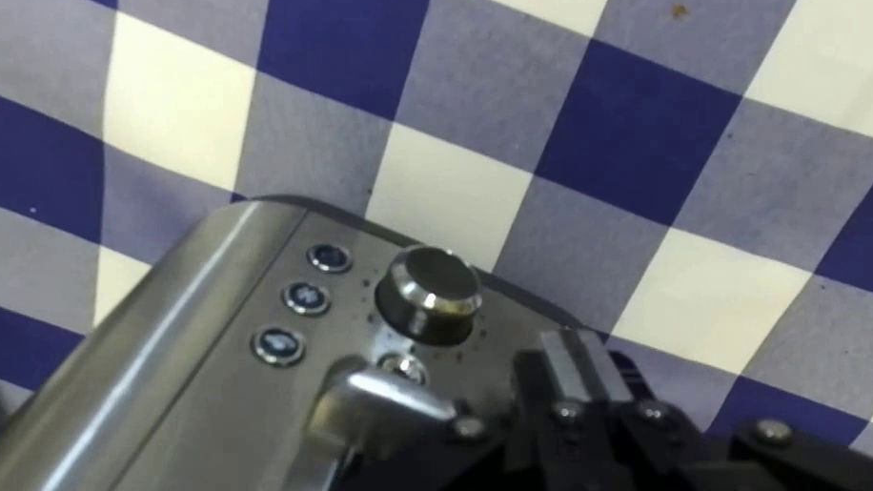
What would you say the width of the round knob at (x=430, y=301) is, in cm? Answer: About 2.3 cm
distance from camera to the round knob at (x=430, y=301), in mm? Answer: About 161 mm
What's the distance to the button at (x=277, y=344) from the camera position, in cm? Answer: About 15.4 cm
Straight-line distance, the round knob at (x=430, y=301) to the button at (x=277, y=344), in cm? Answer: About 3.5 cm
